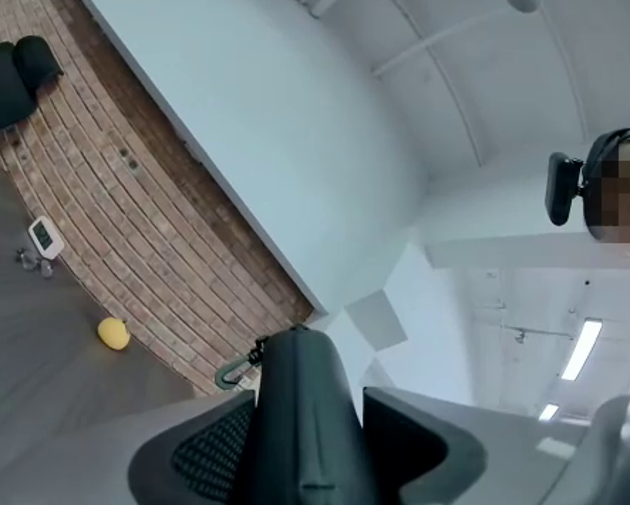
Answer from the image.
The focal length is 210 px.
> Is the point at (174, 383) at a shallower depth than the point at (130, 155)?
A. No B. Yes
B
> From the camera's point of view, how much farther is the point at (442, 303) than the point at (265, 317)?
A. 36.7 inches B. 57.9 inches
A
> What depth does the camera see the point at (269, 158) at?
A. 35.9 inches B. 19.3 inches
A
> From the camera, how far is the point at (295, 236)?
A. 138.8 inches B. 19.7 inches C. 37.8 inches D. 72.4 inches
C
